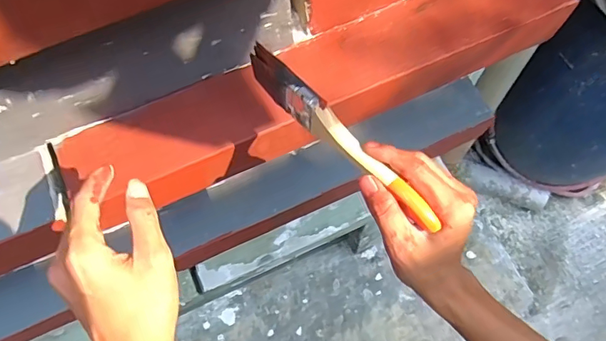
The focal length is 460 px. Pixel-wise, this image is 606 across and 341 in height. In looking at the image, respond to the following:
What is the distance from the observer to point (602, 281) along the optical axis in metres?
1.48

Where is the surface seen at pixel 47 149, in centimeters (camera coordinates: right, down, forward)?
(-27.3, -2.2, 49.3)

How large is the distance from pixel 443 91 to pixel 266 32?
419 millimetres

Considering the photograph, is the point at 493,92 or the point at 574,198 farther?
the point at 574,198

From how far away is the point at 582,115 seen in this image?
112.1 cm

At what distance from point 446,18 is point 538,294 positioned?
1266 mm

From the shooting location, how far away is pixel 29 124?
443 millimetres

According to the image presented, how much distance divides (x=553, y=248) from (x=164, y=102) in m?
1.47

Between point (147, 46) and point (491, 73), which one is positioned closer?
point (147, 46)

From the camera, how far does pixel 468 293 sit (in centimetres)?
37.8

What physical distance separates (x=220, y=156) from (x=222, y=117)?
41 millimetres

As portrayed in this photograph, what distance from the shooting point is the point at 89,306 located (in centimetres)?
31.0

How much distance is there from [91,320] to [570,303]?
155.1 centimetres

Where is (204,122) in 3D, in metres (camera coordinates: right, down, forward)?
(-0.102, -0.049, 0.477)

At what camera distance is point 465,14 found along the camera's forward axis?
0.52m

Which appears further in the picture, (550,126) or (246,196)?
(550,126)

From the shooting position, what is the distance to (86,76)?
16.73 inches

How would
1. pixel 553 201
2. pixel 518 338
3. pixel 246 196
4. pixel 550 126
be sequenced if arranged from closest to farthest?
pixel 518 338
pixel 246 196
pixel 550 126
pixel 553 201

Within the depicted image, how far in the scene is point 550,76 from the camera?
109.2 centimetres

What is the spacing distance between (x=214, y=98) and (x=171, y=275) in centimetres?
21.2

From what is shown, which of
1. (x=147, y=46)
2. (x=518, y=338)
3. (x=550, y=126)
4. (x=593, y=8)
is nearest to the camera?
(x=518, y=338)

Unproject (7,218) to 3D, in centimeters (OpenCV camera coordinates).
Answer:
(-29.2, 4.7, 45.5)

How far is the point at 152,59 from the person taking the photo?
0.44 meters
